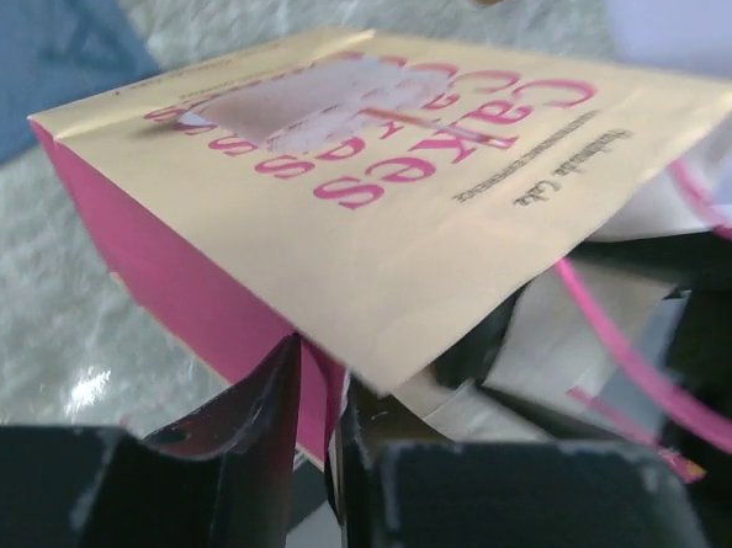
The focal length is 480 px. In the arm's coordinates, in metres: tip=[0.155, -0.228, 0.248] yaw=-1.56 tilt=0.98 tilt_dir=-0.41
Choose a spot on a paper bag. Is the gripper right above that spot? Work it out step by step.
Paper bag: at (377, 240)
Where the gripper would land: (316, 347)
Gap right in the image ≈ 0.013 m
Gap up in the image ≈ 0.033 m
Image right, in the arm's axes = (cos(yaw), sin(yaw)) = (cos(-1.56), sin(-1.56)) = (0.011, -1.000)
Image up, in the arm's axes = (-sin(yaw), cos(yaw)) = (1.000, 0.011)
Move = gap right * image right + gap up * image up = 0.013 * (0.011, -1.000) + 0.033 * (1.000, 0.011) = (0.033, -0.013) m
Goal = tip + move = (0.155, -0.228) + (0.033, -0.013) = (0.188, -0.241) m
Distance to move = sqrt(0.033^2 + (-0.013)^2) = 0.035 m
Lined up (within 0.02 m)? 0.035 >= 0.02, so no
